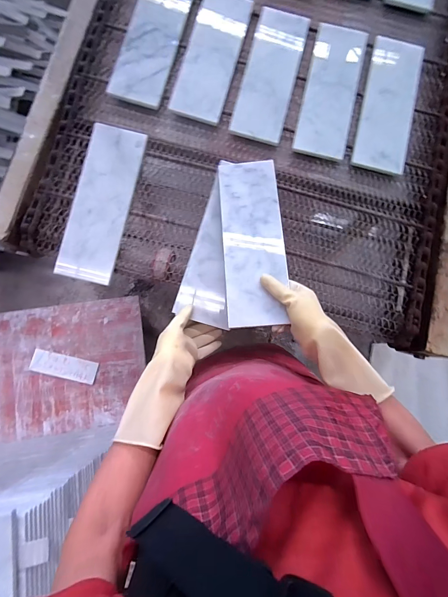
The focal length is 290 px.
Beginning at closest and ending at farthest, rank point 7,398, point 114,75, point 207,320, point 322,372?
point 322,372 → point 207,320 → point 114,75 → point 7,398

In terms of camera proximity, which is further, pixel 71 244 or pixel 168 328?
pixel 71 244

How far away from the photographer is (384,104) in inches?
24.80

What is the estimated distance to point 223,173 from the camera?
1.823ft

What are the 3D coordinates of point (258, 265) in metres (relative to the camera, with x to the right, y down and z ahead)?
(0.058, -0.056, 0.496)

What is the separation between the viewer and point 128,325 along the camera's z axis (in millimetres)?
1127

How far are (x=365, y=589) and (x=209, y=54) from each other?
0.84m

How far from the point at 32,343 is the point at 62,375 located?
17.0 centimetres

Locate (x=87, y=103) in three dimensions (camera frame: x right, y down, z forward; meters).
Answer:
(-0.286, -0.410, 0.613)

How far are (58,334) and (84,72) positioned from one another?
0.85 m

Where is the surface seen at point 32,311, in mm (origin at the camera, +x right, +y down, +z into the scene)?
(-734, 49, 1124)

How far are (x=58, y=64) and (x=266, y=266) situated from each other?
0.62m

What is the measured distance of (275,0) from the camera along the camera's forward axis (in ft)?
2.23

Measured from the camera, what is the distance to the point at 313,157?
617 mm

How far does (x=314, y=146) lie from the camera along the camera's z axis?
60.3 centimetres

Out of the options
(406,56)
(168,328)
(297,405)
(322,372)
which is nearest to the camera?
(297,405)

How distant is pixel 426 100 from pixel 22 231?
3.022 feet

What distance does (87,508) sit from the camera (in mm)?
336

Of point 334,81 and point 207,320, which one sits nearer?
point 207,320

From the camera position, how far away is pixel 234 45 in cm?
64.5

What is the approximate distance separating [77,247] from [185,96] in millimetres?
380

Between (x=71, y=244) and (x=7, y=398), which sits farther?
(x=7, y=398)

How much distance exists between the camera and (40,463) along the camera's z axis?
0.75 metres
